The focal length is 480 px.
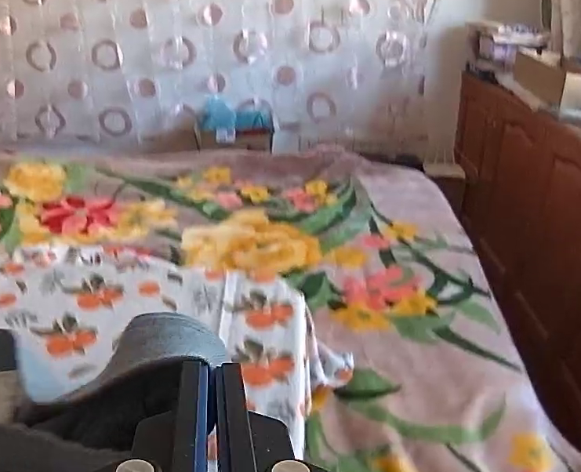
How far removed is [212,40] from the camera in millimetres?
1959

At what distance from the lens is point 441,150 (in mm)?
2195

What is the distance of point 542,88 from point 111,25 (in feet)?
5.710

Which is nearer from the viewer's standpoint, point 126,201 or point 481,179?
point 126,201

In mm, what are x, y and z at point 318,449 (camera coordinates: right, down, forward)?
(45, 283, 607)

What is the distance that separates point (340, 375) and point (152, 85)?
5.611 ft

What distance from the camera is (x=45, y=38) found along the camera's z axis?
1.868 m

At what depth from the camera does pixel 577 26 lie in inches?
62.47

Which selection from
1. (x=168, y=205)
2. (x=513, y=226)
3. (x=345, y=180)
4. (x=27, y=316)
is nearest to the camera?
(x=27, y=316)

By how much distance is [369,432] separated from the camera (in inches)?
25.13

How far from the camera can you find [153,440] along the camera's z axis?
0.283 feet

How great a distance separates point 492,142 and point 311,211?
1023 millimetres

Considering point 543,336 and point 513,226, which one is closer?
point 543,336

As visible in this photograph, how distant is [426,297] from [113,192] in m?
0.858

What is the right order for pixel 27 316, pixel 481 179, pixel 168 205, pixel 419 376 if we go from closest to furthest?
pixel 27 316, pixel 419 376, pixel 168 205, pixel 481 179

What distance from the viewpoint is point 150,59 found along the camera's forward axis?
196.7 centimetres

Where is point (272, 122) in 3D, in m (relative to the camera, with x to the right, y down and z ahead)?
(-0.069, -0.482, 2.041)

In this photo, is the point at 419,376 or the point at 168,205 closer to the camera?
the point at 419,376

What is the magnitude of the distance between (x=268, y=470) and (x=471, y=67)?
2232 mm

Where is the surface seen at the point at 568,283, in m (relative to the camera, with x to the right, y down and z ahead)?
(0.865, 0.134, 1.321)

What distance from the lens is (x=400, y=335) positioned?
0.838 metres

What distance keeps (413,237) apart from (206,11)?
1.362 metres

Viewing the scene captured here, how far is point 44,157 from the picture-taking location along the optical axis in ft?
4.608
